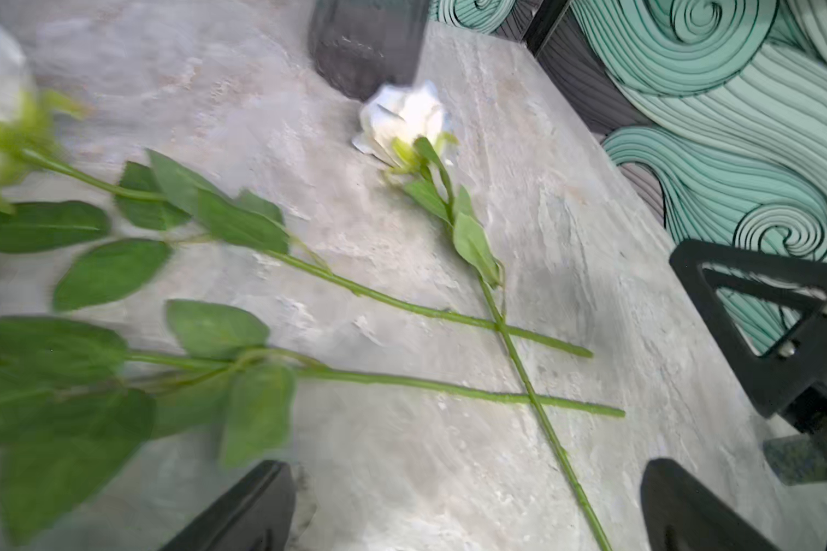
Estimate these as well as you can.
Question: Where's the white rose at 405,113 relative to the claw, left or right?
Answer: left

Question: Advance the TCP 110 mm along its approach direction: would it remain short of the white rose at 405,113?
Answer: yes

